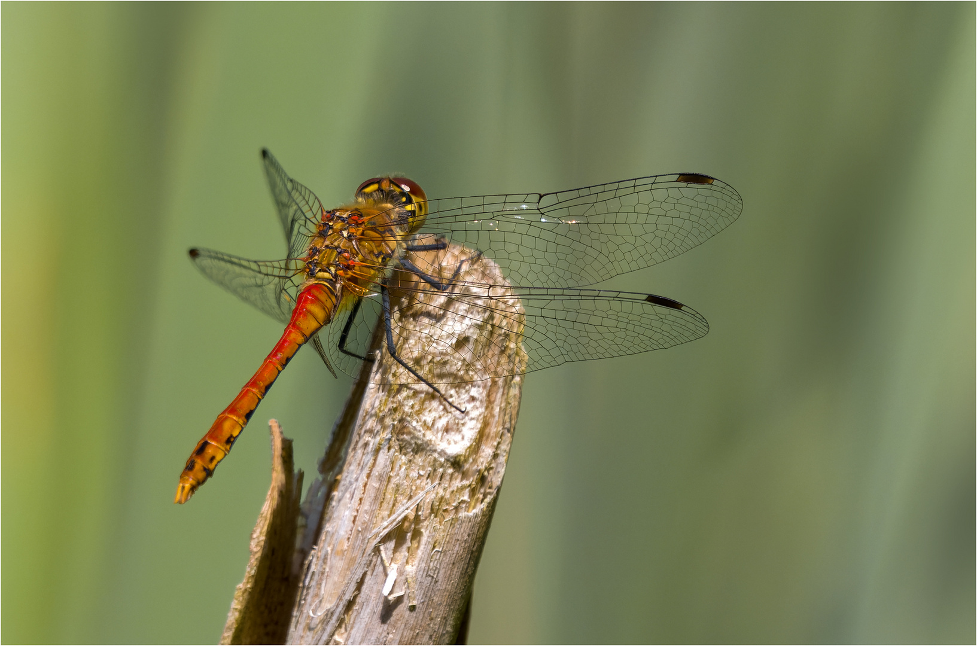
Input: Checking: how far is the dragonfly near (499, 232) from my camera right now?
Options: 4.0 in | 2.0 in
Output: 2.0 in
